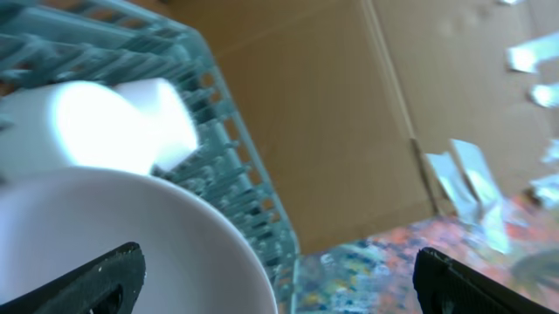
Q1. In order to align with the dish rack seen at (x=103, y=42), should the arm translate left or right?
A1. left

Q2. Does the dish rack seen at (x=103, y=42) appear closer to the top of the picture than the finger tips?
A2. yes

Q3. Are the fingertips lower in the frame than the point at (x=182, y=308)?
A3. no

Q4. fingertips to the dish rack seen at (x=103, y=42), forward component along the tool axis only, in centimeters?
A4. 32.5

